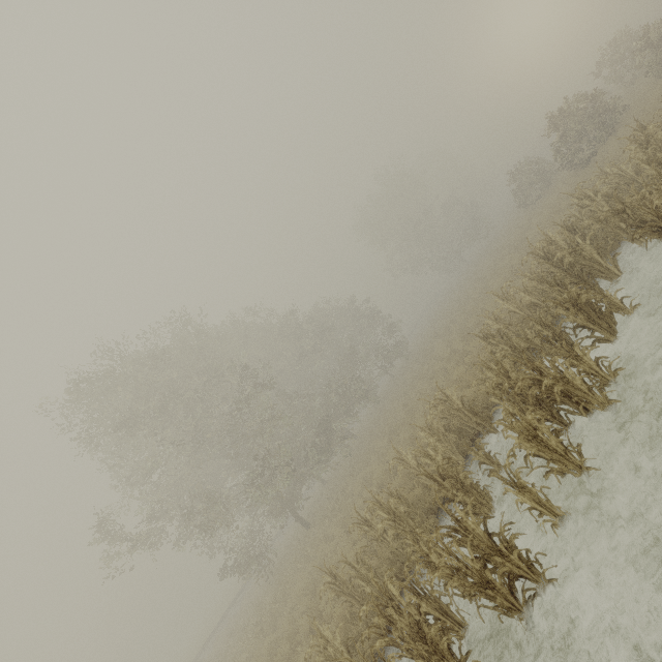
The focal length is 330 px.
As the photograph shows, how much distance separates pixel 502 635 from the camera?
5.27 meters

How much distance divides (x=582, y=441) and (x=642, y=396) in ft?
4.22

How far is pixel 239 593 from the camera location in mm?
29422

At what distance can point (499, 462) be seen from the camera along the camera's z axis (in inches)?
302

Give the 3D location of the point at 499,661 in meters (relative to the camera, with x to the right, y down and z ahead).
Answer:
(2.56, 5.03, 5.04)

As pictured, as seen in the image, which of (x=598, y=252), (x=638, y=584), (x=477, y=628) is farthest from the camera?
(x=598, y=252)

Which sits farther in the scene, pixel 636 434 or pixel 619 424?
pixel 619 424

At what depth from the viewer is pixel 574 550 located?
5.16 metres

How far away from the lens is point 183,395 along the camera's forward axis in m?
17.9

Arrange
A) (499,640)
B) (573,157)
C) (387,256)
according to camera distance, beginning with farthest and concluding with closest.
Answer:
(387,256) > (573,157) > (499,640)

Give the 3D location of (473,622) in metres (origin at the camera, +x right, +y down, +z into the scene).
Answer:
(2.53, 5.18, 5.89)

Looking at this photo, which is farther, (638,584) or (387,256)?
(387,256)

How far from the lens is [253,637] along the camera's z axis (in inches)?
579

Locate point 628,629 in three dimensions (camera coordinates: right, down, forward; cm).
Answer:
(358, 359, 398)

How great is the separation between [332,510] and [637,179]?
61.5 feet

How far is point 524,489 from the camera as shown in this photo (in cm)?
533

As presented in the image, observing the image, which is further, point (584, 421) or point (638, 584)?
point (584, 421)

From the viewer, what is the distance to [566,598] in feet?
15.8

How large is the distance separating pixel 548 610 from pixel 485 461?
3017 millimetres
